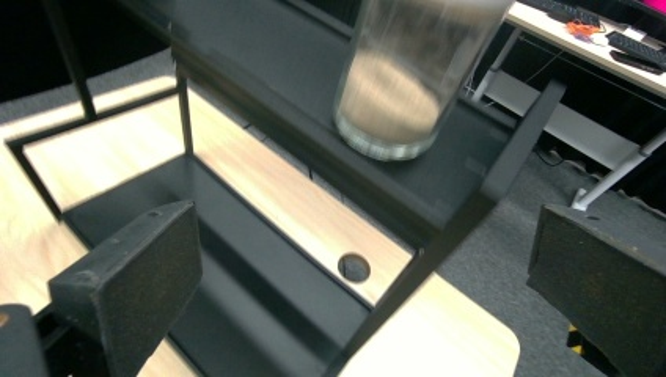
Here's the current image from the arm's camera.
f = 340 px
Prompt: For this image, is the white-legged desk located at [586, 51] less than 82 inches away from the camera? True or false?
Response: True

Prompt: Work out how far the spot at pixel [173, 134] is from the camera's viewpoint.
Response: In camera coordinates, the spot at pixel [173, 134] has a depth of 24.2 inches.

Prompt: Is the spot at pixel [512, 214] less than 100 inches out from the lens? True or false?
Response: True

